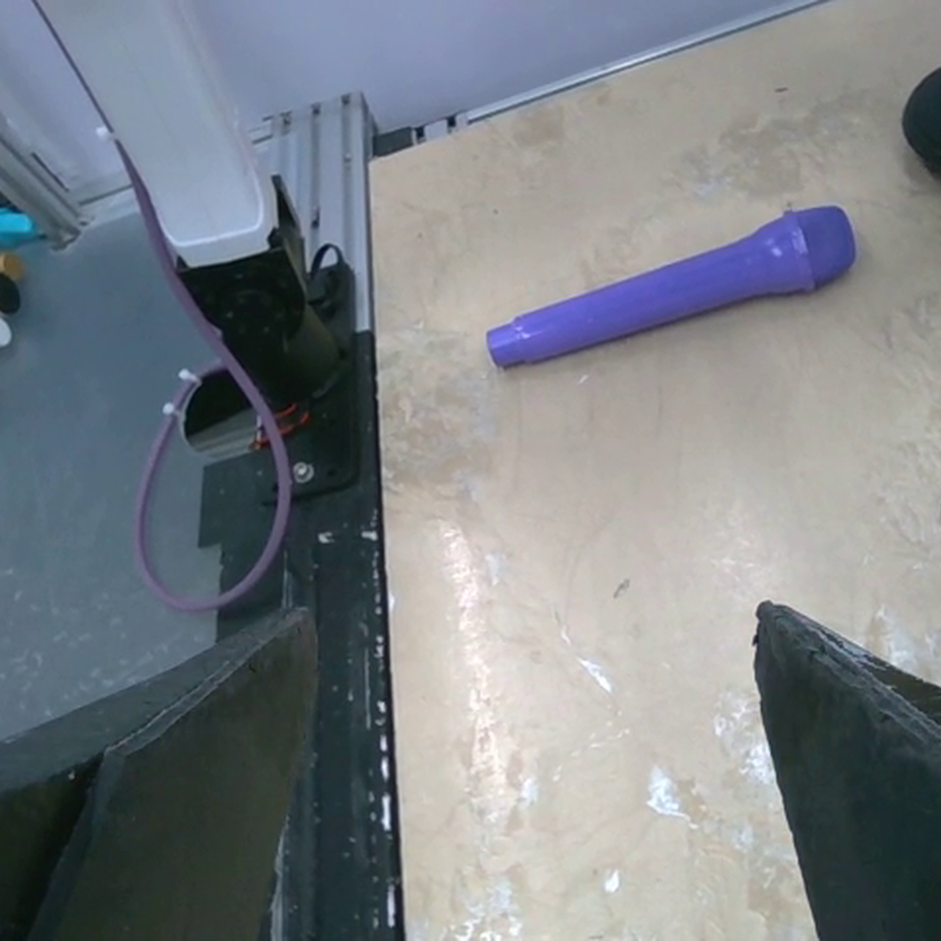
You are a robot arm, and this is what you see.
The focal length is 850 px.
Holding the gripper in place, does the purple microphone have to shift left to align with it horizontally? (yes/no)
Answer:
yes
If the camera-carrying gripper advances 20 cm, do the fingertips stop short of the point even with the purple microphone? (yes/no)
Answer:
yes
